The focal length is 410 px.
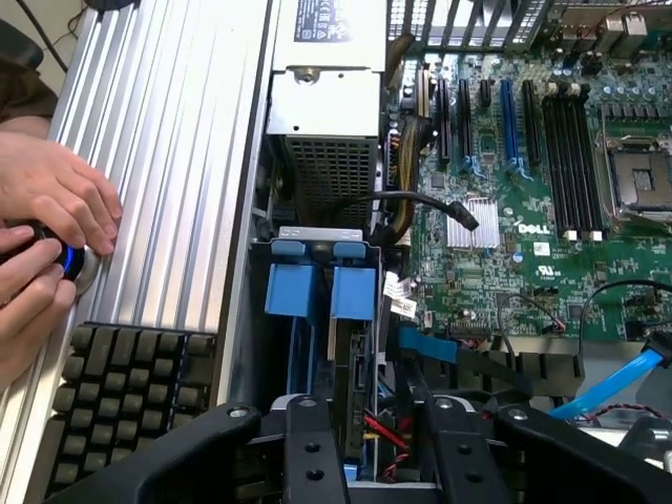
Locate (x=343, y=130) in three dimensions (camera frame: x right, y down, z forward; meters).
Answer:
(0.004, -0.068, 0.224)

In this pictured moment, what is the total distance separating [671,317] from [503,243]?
13.9 centimetres

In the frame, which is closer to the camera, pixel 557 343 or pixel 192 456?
pixel 192 456

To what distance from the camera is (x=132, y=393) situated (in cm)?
31.8

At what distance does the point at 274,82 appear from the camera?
0.24 meters

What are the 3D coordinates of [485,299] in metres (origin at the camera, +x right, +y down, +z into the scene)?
(0.122, 0.035, 0.336)

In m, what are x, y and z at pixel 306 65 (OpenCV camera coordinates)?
(-0.017, -0.110, 0.238)

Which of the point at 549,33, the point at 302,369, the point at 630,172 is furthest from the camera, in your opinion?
the point at 549,33

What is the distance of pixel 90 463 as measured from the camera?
300mm

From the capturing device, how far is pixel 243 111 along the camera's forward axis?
434 mm

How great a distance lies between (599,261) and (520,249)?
0.07m

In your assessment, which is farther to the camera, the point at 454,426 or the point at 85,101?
the point at 85,101

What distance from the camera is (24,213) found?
0.33 m

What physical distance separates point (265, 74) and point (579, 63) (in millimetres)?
336

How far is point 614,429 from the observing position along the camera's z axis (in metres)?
0.24

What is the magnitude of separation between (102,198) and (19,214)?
68 millimetres

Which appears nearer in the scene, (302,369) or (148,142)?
(302,369)

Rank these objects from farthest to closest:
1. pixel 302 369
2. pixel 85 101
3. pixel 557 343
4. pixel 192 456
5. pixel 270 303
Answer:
pixel 85 101, pixel 557 343, pixel 302 369, pixel 270 303, pixel 192 456

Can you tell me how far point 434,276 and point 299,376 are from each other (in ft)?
0.54

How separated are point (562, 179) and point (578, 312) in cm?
11.9

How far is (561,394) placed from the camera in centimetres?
24.3

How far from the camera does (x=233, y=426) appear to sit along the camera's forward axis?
9.5 centimetres

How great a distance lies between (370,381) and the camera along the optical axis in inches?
7.94
